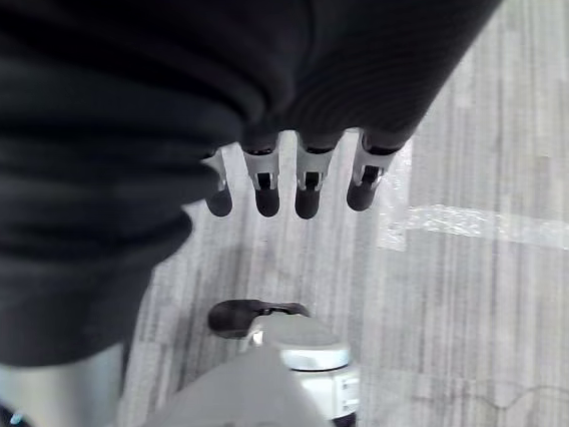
Prompt: Please verify whether the lens is less than 100 cm from point x=379, y=196. Answer yes or no.
Response: Yes.

Prompt: Depth to point x=200, y=134, please. Tell me briefly.
Response: 6.3 cm, roughly.

Prompt: I need to know which of point x=261, y=118 and point x=426, y=415 is farther from the camera. Tell me briefly.
Response: I think point x=426, y=415.

Prompt: checking depth order, point x=184, y=190 or point x=333, y=263 nearer the camera? Tell me briefly.
Response: Point x=184, y=190 is nearer the lens.

Prompt: Depth reading at point x=546, y=422? Tell me briefly.
Response: It's 56.8 cm away.

Prompt: How far is point x=333, y=263 located from point x=200, y=134? Tell me briefly.
Response: Around 54.3 cm, point to point.

